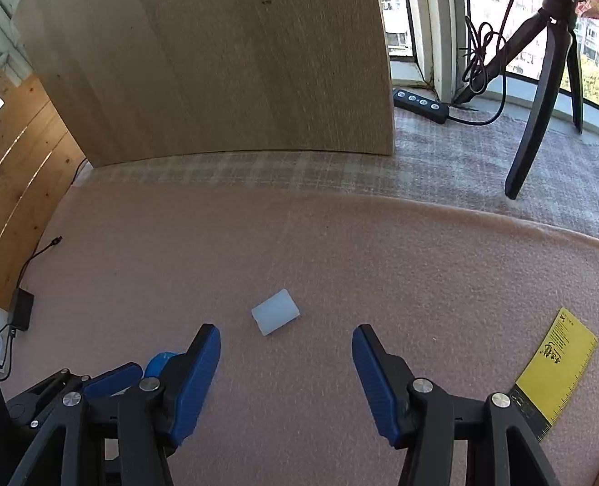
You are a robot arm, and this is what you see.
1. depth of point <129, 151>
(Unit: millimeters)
368 millimeters
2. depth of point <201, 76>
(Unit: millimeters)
232 millimeters
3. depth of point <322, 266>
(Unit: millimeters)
204 millimeters
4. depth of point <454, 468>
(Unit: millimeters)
109 millimeters
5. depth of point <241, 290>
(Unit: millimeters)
213 millimeters
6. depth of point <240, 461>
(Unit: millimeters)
145 millimeters
